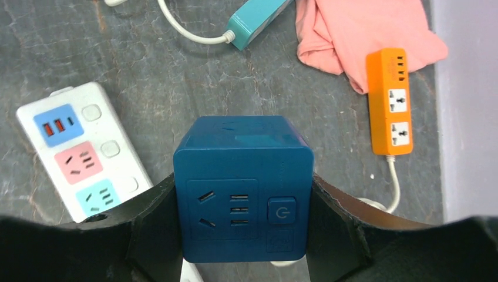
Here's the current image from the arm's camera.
What distance is the blue cube plug seen at (244, 158) from the robot's fingertips? I need it in inches. No need to be exact. Answer in a sentence.
The blue cube plug seen at (244, 158) is located 2 in from the end effector's fingertips.
